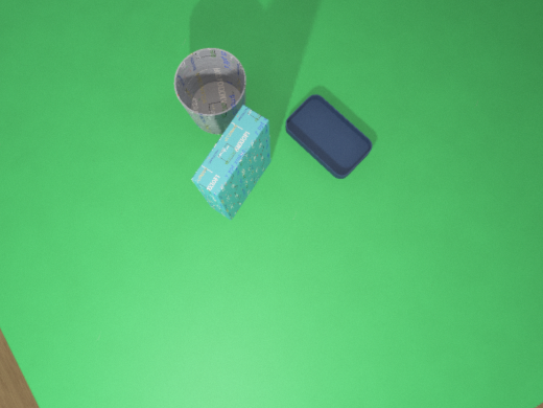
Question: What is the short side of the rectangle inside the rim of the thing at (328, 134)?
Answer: 72 mm

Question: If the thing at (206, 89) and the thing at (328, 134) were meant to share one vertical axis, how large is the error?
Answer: 180 mm

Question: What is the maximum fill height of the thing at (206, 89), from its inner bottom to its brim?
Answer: 96 mm

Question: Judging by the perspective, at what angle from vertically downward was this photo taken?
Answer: 10 degrees

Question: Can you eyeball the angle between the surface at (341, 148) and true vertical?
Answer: 90 degrees

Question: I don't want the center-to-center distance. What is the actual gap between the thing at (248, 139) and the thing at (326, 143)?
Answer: 51 mm

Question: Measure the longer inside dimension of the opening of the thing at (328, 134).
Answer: 124 mm

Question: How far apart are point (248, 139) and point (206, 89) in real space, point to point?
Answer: 246 mm

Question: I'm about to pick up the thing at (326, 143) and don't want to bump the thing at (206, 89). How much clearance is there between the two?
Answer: 66 mm

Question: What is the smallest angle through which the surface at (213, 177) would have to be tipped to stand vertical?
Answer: 90 degrees

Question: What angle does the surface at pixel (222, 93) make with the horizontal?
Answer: 0 degrees

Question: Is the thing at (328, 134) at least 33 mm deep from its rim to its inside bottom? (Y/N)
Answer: N

